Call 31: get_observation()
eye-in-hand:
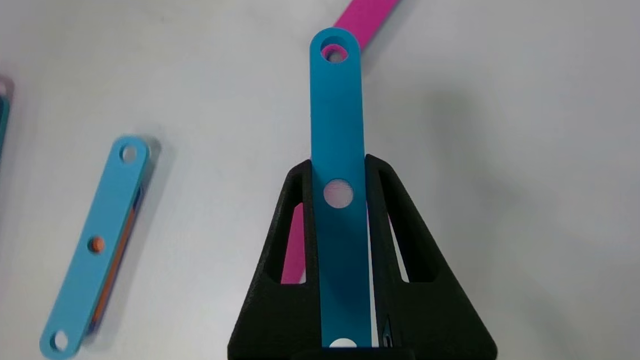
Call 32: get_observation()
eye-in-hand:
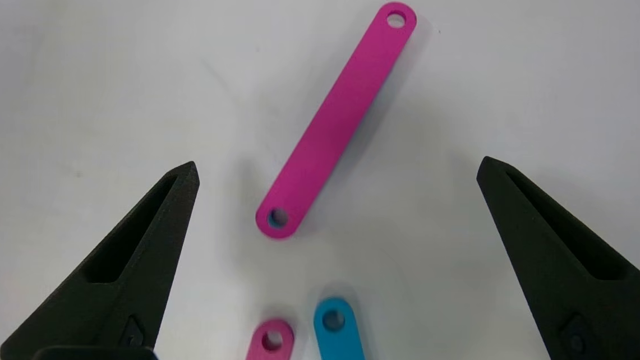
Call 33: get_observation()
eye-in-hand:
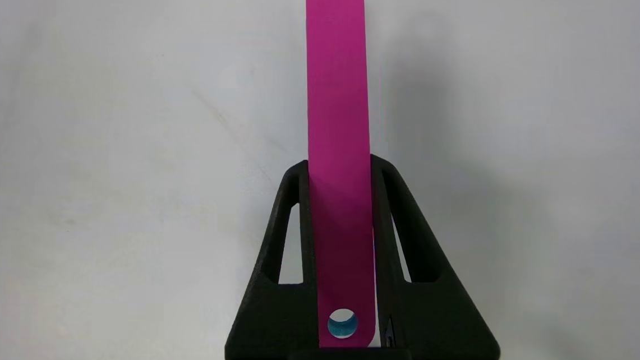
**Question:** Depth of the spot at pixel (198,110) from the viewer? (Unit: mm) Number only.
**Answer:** 175

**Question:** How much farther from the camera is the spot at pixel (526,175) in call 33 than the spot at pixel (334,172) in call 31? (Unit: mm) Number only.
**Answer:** 42

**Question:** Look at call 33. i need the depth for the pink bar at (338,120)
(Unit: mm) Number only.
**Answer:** 116

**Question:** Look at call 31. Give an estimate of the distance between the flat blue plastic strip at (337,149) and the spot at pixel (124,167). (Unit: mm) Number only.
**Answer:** 126

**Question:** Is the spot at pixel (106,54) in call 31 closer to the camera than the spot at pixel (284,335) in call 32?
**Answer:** No

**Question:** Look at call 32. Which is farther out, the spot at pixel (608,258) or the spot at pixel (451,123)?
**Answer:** spot at pixel (451,123)

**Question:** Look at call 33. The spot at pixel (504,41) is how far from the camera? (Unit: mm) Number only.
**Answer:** 176

